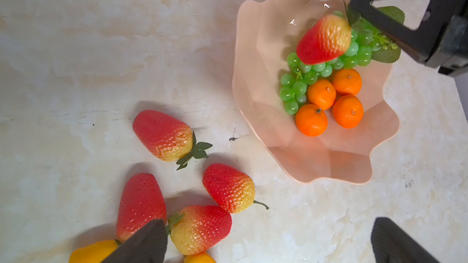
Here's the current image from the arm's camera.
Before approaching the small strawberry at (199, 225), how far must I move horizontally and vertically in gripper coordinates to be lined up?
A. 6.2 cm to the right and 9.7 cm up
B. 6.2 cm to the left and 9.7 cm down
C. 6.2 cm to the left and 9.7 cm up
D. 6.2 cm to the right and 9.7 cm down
B. 6.2 cm to the left and 9.7 cm down
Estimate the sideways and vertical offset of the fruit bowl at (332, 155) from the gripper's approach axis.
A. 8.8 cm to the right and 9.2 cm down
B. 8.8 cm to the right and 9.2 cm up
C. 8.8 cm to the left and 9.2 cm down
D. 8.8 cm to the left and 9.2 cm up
A. 8.8 cm to the right and 9.2 cm down
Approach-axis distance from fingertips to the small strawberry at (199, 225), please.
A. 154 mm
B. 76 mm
B. 76 mm
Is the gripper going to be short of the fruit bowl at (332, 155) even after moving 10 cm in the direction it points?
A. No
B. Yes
B. Yes
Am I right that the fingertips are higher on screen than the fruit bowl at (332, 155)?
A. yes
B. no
B. no
